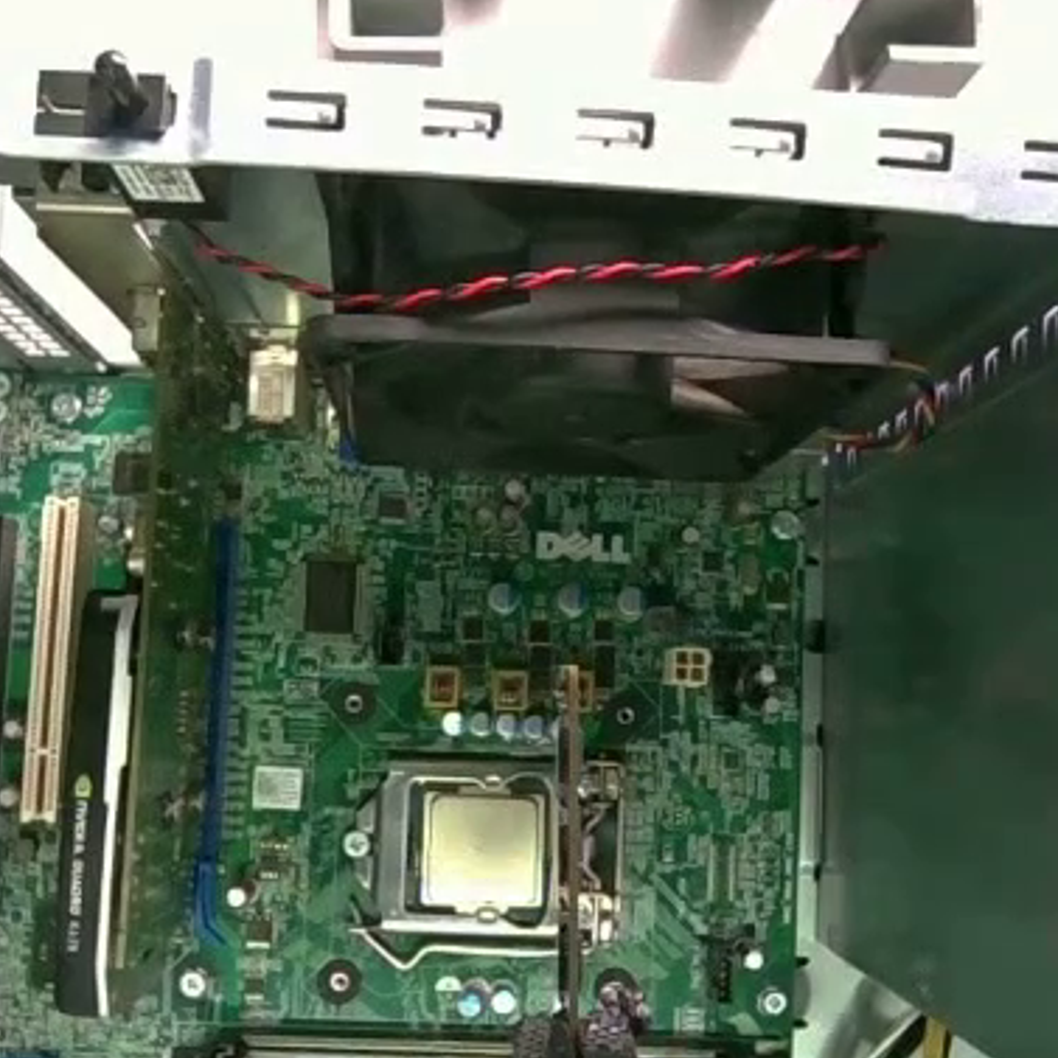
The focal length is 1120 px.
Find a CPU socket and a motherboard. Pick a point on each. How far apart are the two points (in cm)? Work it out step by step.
CPU socket: pixel (461, 832), depth ≈ 30.0 cm
Motherboard: pixel (248, 680), depth ≈ 30.7 cm
Difference across the image ≈ 7.2 cm
Depth difference = 30.7 − 30.0 = 0.7 cm
Straight-line distance = √(difference across the image² + depth difference²) = √(7.2² + 0.7²) = 7.2 cm
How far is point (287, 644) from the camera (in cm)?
30.8
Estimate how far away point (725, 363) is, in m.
0.191
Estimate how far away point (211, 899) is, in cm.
29.2
